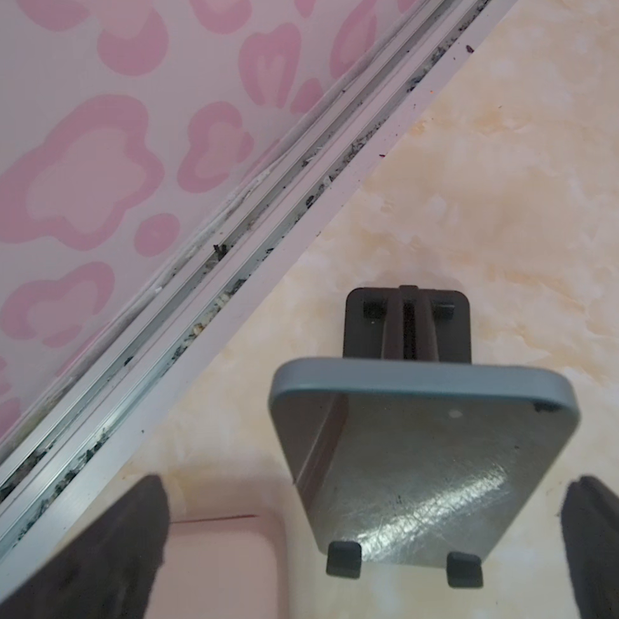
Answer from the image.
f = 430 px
Would the claim 'the dark phone located at (424,455) sits to the left of the wall rail located at (233,271) from the camera's view' be a mistake?
yes
Which way would a fan aimed from the dark phone located at (424,455) at the wall rail located at (233,271) push the air, right or left as seen by the camera?
left
For which would a laser rangefinder at the camera measure a longer light flight time: the dark phone located at (424,455) or the wall rail located at (233,271)?
the wall rail
